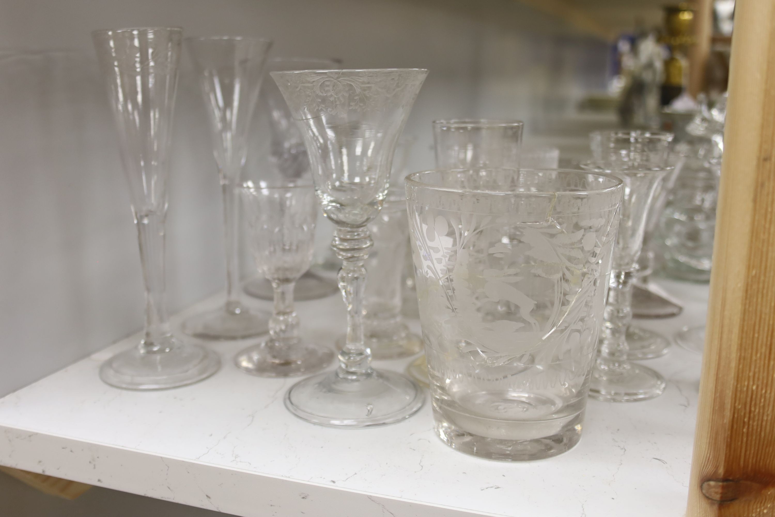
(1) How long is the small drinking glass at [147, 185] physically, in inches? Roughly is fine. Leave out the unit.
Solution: 7
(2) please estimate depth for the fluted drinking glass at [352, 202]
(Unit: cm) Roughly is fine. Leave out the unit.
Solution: 50
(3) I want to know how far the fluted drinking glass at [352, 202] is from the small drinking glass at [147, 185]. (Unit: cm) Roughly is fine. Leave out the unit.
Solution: 12
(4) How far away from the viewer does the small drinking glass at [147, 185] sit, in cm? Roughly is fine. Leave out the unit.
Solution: 56
